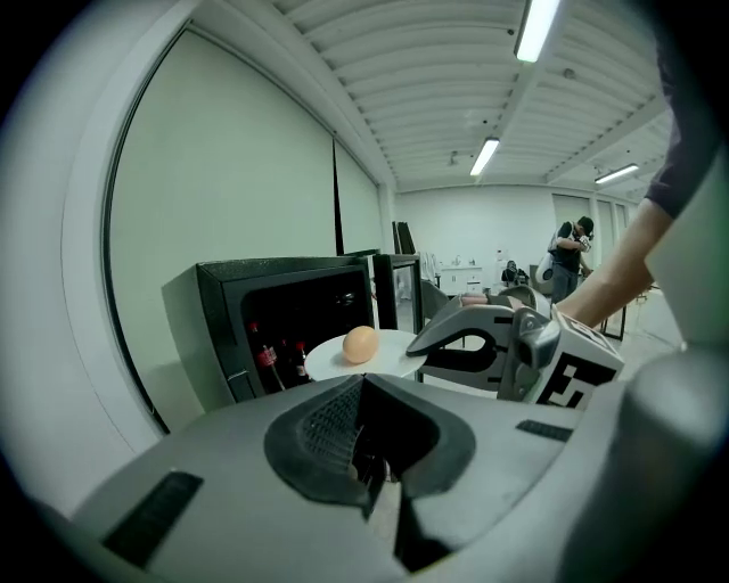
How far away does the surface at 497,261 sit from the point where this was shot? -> 3438 mm
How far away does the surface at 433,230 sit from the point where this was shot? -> 3889 mm
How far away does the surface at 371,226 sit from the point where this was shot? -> 2780 mm
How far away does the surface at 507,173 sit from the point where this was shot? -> 2855 mm
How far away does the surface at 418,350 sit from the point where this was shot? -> 158 mm
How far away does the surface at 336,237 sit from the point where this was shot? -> 1762 mm
